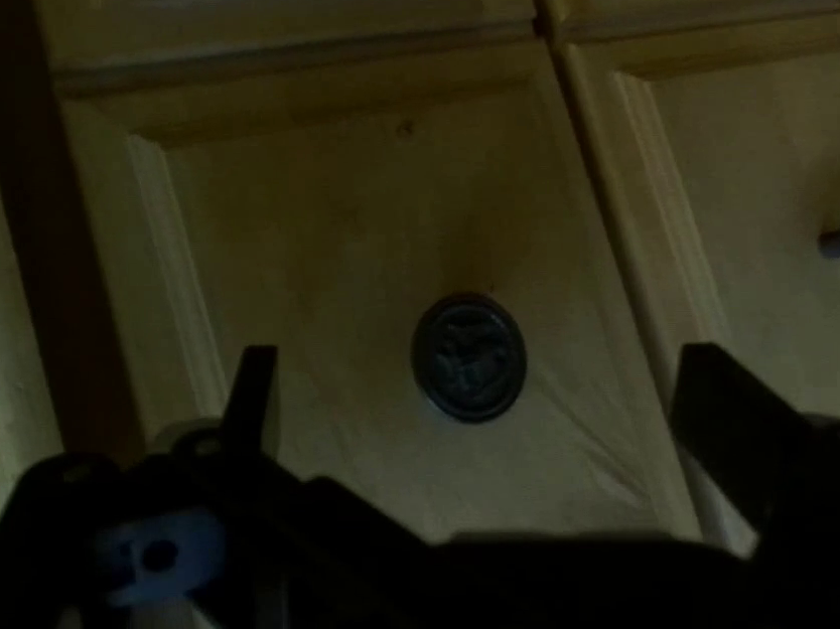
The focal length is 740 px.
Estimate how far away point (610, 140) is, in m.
0.227
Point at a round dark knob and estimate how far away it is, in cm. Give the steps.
Location: (469, 358)
Endpoints: (424, 312), (514, 401)
Size in pixels = √((514 − 424)² + (401 − 312)²) = 127 px
Real size ≈ 2.9 cm
Distance = focal length × real size / size in pixels = 740 × 2.9 / 127 = 16.9 cm
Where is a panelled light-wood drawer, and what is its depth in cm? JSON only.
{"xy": [316, 256], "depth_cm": 18.3}
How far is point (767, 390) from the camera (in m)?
0.131
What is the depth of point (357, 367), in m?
0.185
